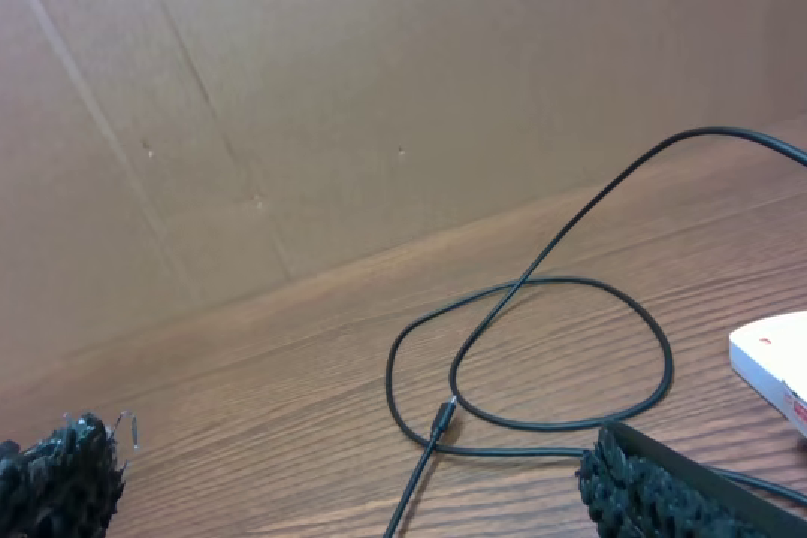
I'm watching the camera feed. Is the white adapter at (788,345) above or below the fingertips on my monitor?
The white adapter at (788,345) appears above the fingertips in the picture.
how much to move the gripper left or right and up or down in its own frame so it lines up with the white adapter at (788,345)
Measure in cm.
To center the white adapter at (788,345) on the tool axis, the gripper moves 23.7 cm to the right and 8.0 cm down.
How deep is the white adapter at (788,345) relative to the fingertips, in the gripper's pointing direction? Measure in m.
The white adapter at (788,345): 0.155 m.
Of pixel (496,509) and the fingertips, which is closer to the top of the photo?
The fingertips are nearer the top of the photo than pixel (496,509).
